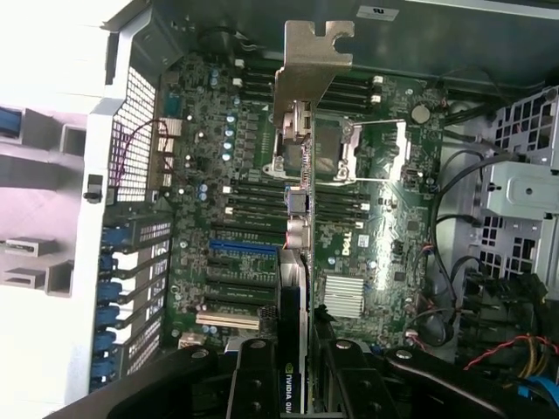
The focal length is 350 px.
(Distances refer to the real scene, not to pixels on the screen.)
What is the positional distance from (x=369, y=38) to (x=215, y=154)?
190 mm

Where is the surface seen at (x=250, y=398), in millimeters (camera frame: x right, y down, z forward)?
(-7, 44, 80)

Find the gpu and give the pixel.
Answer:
(294, 288)

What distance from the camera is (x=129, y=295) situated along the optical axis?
282mm

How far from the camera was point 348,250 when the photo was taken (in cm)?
38.2

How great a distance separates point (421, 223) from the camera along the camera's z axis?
1.254ft

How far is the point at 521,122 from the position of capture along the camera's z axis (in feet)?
1.138

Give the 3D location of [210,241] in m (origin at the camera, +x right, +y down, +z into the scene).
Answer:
(-0.076, 0.031, 0.379)

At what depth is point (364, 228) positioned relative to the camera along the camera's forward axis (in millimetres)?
382

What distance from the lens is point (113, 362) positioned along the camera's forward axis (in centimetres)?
27.0

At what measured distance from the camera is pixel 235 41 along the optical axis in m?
0.340

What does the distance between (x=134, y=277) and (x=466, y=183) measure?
368mm

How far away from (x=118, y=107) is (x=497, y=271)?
0.385 metres

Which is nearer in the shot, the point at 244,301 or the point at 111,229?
the point at 111,229

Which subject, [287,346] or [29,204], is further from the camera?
[29,204]

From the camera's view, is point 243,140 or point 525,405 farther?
point 243,140

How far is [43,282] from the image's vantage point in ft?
1.252

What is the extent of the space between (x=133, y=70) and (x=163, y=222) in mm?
143
